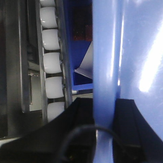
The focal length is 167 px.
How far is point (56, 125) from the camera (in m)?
0.076
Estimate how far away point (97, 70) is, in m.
0.097
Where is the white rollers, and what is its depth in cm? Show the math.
Pixel: (51, 62)
Endpoints: (51, 52), (53, 73)
Apparent size = sqrt((53 - 51)**2 + (73 - 52)**2) = 21 px
Real size ~ 3.2 cm
Depth = focal length * real size / apparent size = 167 * 3.2 / 21 = 25.4 cm
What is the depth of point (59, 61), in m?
0.254
